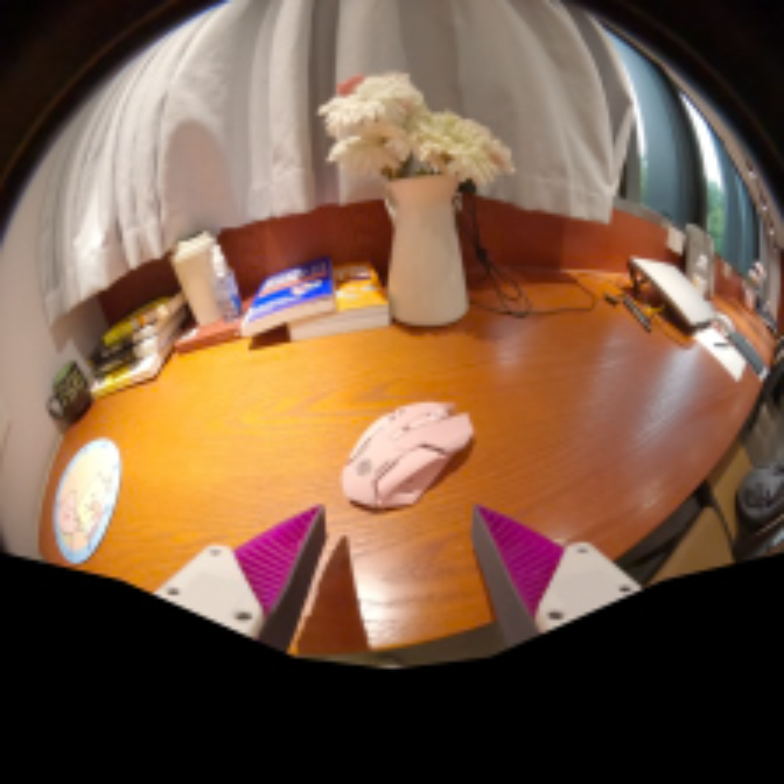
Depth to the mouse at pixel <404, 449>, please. It's about 22.9cm away.
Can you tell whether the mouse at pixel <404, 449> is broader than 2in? yep
